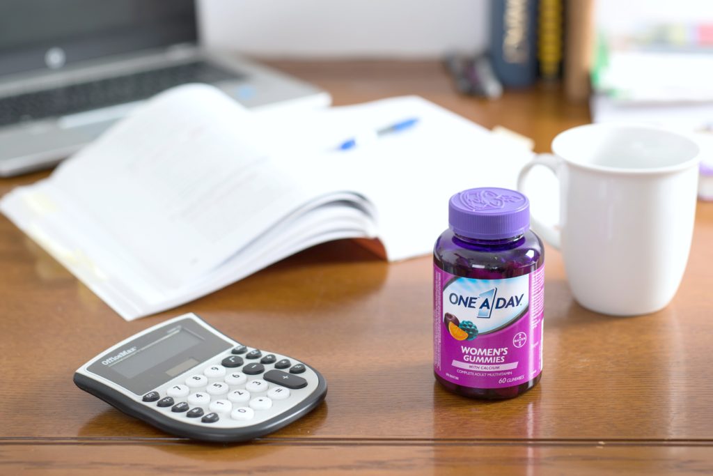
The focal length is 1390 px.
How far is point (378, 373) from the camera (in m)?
0.842
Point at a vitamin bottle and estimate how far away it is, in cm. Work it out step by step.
Location: (487, 296)
Edges: (487, 397), (489, 187)
Size in pixels = √((489 - 487)² + (397 - 187)²) = 210 px
Physical size ≈ 11.8 cm
Depth = focal length · physical size / size in pixels = 1390 · 11.8 / 210 = 78.1 cm
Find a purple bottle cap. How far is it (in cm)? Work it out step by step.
Location: (489, 213)
Edges: (448, 212), (529, 214)
Size in pixels = √((529 - 448)² + (214 - 212)²) = 81 px
Physical size ≈ 4.5 cm
Depth = focal length · physical size / size in pixels = 1390 · 4.5 / 81 = 77.2 cm
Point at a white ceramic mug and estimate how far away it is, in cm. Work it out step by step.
Location: (622, 214)
Edges: (616, 124), (627, 314)
Size in pixels = √((627 - 616)² + (314 - 124)²) = 190 px
Physical size ≈ 11.9 cm
Depth = focal length · physical size / size in pixels = 1390 · 11.9 / 190 = 87.1 cm
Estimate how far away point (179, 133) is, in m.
1.069
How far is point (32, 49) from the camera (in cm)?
135.3
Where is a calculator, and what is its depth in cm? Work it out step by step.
Location: (202, 382)
Edges: (81, 366), (322, 398)
Size in pixels = √((322 - 81)² + (398 - 366)²) = 243 px
Physical size ≈ 14.1 cm
Depth = focal length · physical size / size in pixels = 1390 · 14.1 / 243 = 80.7 cm
